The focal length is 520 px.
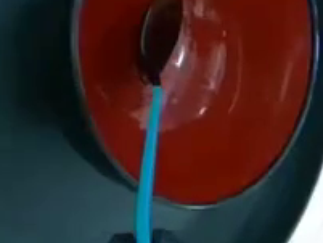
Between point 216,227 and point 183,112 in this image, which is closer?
point 183,112

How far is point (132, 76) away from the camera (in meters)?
0.193

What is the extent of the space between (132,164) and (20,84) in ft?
0.217

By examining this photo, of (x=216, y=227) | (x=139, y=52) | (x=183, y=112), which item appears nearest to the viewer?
(x=139, y=52)

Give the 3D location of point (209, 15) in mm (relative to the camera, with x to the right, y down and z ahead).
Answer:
(18, -42, 219)

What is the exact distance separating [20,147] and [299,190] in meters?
0.158

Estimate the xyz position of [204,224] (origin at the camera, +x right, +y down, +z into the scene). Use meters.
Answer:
(0.021, 0.052, 0.265)

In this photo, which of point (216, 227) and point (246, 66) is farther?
point (216, 227)

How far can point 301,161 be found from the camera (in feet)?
0.979

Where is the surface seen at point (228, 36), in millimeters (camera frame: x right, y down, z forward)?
(27, -35, 224)

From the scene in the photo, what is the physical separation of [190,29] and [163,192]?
0.069 metres

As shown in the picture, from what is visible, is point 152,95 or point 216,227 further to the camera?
point 216,227

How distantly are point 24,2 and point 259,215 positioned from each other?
16.5 centimetres

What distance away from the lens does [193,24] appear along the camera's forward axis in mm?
215

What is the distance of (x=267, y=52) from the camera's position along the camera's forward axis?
0.224 metres

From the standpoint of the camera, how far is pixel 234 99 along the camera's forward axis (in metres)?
0.223

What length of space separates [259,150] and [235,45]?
4.5 cm

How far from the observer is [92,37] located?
0.569 ft

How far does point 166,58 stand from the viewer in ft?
0.644

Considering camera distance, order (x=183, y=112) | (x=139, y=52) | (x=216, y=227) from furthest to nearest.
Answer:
(x=216, y=227), (x=183, y=112), (x=139, y=52)

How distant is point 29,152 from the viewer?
0.213m

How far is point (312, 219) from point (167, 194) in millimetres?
202

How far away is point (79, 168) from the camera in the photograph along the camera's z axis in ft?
0.750
